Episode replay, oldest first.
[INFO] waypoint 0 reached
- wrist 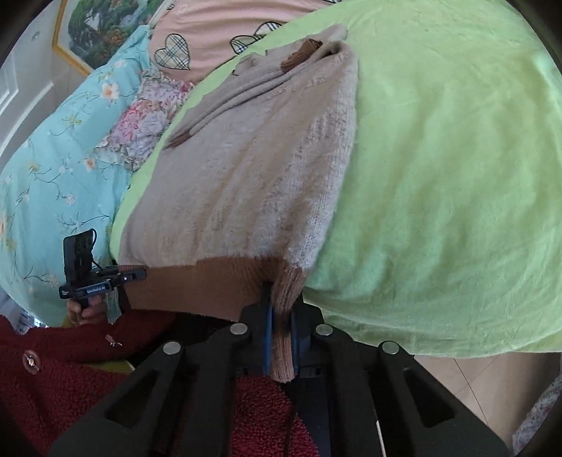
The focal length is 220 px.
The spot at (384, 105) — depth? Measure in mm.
About 95 mm
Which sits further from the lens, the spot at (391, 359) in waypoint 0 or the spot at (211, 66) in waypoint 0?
The spot at (211, 66) in waypoint 0
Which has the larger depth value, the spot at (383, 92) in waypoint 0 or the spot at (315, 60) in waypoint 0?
The spot at (315, 60) in waypoint 0
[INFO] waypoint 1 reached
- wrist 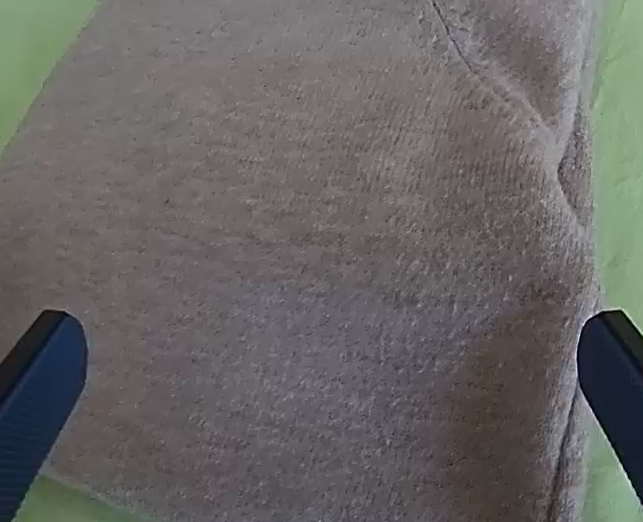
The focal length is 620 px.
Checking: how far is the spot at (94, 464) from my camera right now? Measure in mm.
About 152 mm
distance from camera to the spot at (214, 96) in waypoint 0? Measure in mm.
About 326 mm
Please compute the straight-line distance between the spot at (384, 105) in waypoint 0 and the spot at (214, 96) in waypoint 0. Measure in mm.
About 342 mm
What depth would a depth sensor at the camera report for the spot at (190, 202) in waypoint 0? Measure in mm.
About 201 mm
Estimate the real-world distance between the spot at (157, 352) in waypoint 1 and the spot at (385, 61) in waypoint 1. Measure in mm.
About 106 mm
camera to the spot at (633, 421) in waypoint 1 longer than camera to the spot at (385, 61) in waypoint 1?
No
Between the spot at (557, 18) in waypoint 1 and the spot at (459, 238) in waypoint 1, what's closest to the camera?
The spot at (459, 238) in waypoint 1
